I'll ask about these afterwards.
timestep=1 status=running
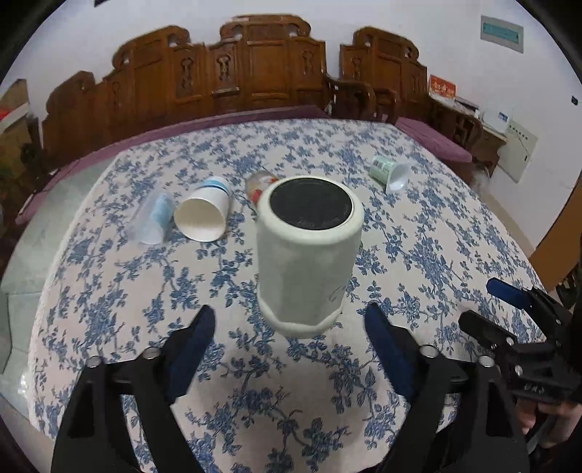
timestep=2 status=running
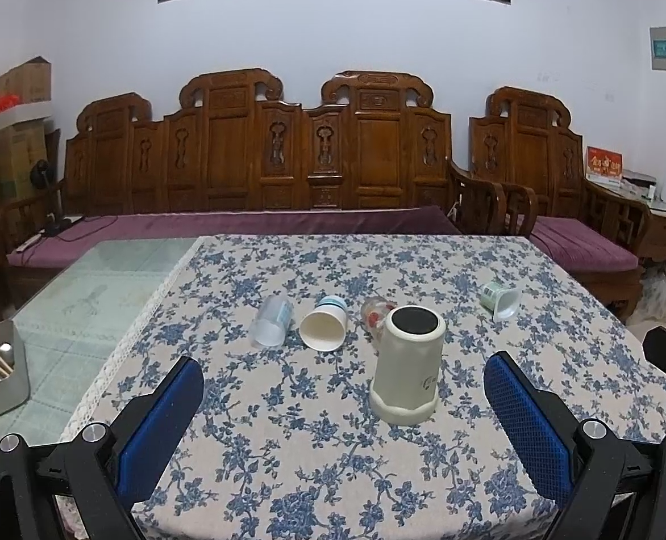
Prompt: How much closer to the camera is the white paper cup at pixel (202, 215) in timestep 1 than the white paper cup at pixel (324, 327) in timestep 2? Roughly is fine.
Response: 257 mm

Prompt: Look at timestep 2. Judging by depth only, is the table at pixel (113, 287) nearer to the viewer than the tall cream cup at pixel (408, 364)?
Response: no

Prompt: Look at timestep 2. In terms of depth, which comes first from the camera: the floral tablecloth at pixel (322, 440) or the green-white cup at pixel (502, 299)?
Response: the floral tablecloth

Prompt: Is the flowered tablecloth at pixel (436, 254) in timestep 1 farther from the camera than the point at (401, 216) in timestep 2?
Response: no

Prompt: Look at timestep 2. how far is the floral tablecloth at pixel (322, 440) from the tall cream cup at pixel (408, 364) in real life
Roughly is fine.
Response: 141 mm

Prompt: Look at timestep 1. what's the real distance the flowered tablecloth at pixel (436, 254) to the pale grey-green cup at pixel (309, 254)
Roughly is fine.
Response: 264 mm

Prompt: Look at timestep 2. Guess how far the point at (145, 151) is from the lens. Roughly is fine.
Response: 1533 mm

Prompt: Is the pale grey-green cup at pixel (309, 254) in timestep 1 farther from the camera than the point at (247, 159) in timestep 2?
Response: no

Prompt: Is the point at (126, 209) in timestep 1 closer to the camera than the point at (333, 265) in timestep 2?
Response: yes

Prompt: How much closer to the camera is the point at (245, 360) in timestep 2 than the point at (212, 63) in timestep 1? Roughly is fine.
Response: 373 mm

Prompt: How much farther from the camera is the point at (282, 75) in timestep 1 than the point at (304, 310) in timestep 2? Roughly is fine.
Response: 381 mm

